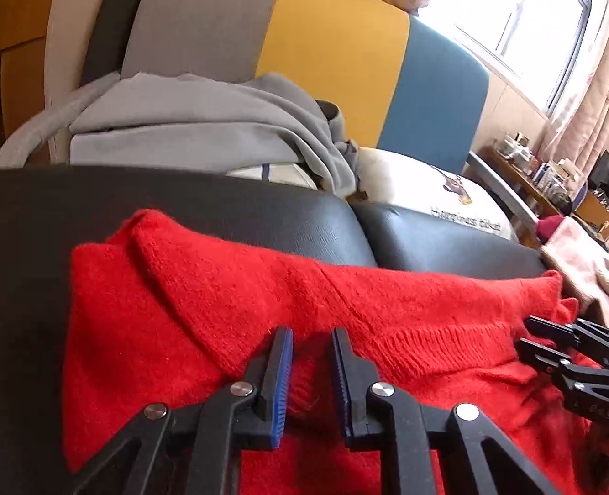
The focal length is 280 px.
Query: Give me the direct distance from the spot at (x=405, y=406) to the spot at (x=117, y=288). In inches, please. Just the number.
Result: 5.1
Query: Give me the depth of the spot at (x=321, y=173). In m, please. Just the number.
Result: 0.541
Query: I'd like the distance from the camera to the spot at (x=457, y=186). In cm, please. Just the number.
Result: 64.4
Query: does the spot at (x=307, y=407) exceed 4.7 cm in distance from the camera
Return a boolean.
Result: true
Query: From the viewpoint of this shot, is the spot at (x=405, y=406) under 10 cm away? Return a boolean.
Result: true
